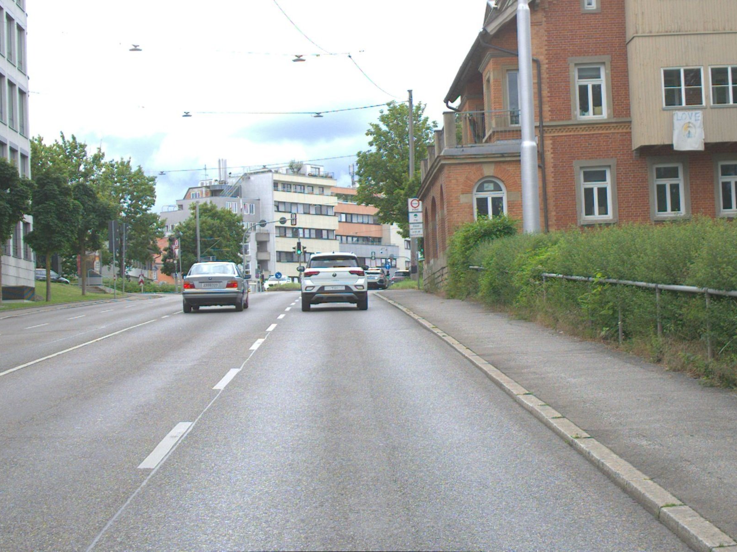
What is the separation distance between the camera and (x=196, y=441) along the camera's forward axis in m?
12.6

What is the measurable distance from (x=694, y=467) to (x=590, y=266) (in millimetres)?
14347

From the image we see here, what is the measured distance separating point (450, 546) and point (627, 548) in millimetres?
913

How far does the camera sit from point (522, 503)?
9569 mm

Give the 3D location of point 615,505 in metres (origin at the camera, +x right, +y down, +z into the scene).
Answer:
(1.47, 1.36, 9.42)

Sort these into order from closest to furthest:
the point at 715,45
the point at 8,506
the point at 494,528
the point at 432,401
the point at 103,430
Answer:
1. the point at 494,528
2. the point at 8,506
3. the point at 103,430
4. the point at 432,401
5. the point at 715,45

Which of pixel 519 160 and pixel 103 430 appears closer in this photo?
pixel 103 430

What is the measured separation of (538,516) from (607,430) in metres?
3.37

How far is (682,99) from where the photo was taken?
180 feet

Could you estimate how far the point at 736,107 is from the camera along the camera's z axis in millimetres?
49338

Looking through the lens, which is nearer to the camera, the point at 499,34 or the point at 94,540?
the point at 94,540

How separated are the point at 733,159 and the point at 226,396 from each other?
37021mm

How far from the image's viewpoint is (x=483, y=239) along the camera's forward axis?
43817mm

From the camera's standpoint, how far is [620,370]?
58.2 feet

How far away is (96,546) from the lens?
8.05 meters

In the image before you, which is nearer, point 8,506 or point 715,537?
point 715,537

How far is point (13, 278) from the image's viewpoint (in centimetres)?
6513

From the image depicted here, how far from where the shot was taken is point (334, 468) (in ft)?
36.0

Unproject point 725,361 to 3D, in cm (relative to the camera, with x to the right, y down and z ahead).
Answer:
(362, 86, 1605)

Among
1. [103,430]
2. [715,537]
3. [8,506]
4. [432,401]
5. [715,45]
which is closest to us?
[715,537]

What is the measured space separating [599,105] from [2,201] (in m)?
24.8

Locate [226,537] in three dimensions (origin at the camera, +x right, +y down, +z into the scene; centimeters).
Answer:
(-75, 138, 835)

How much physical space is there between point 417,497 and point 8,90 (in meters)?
69.6
